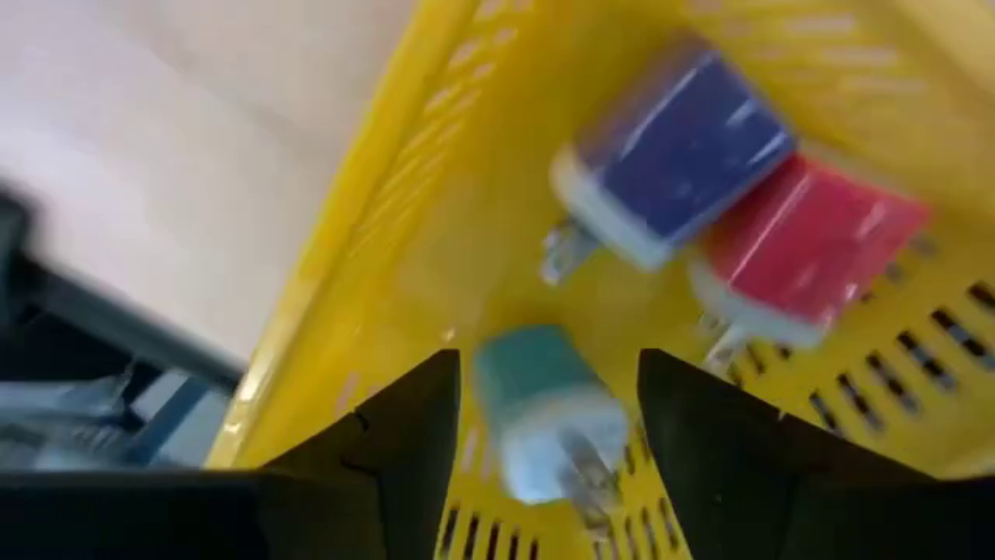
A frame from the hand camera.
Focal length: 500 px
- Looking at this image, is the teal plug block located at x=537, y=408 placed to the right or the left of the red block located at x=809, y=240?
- left
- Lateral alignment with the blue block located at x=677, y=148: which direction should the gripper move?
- right
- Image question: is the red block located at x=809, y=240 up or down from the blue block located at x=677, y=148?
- down
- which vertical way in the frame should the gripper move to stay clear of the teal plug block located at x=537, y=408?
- up
